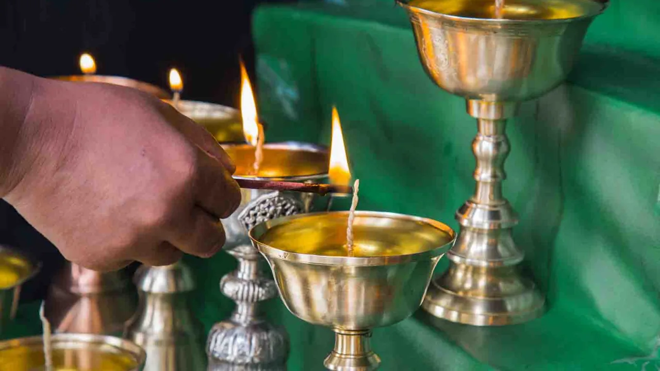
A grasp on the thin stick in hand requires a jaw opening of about 0.4 cm.
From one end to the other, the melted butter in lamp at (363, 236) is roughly 7.8 cm.
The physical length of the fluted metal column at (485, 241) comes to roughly 10.2 cm.
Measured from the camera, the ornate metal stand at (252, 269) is 71.9 cm away.
